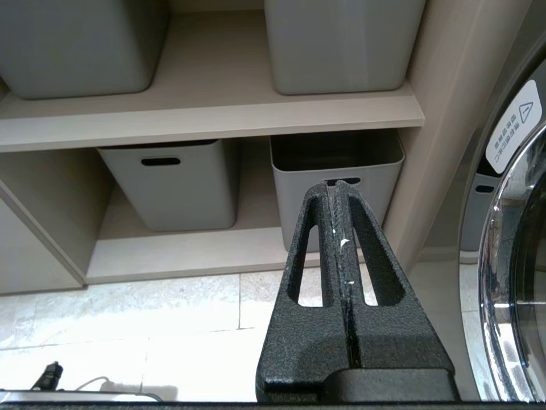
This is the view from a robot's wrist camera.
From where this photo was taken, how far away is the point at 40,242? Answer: 74.9 centimeters
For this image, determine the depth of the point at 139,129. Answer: 59.1 centimeters
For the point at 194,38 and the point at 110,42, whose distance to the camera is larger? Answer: The point at 194,38
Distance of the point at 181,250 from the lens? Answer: 91.9 centimeters
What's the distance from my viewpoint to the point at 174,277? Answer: 90.8 centimeters
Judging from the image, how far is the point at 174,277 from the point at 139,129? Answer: 43.2 centimeters
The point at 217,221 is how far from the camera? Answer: 91.6 centimeters
